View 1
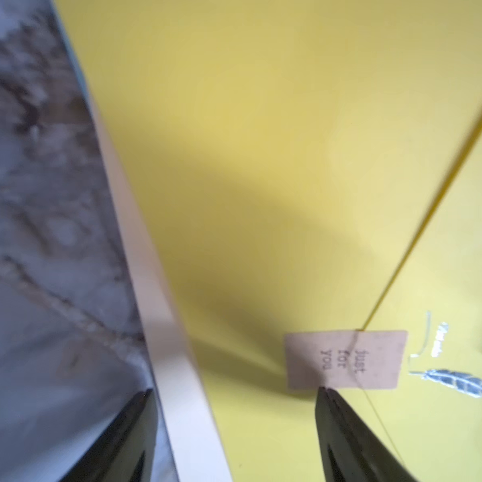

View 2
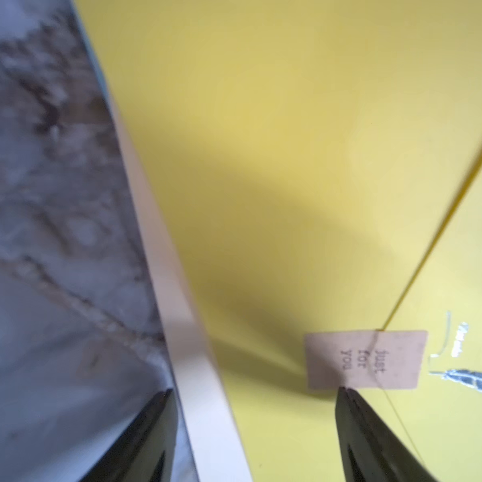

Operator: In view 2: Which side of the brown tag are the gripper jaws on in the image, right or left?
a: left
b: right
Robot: a
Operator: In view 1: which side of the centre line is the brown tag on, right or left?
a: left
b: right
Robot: b
